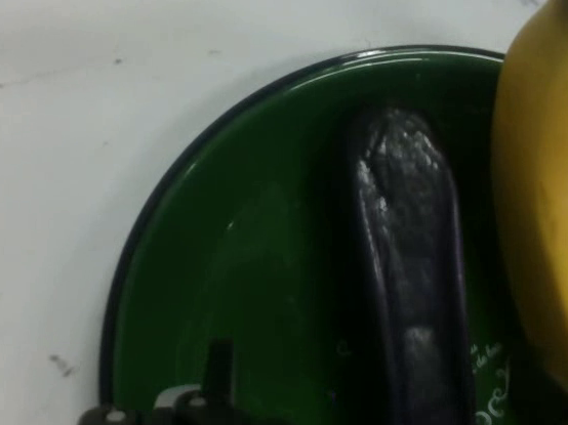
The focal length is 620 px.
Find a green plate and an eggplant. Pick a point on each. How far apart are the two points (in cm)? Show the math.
Green plate: pixel (238, 253), depth ≈ 24.4 cm
Eggplant: pixel (404, 197), depth ≈ 21.7 cm
Offset in the image plane ≈ 6.3 cm
Depth offset = 24.4 − 21.7 = 2.7 cm
Total distance = √(offset in the image plane² + depth offset²) = √(6.3² + 2.7²) = 6.9 cm
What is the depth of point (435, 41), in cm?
27.1
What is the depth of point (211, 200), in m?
0.24
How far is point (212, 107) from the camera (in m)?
0.26
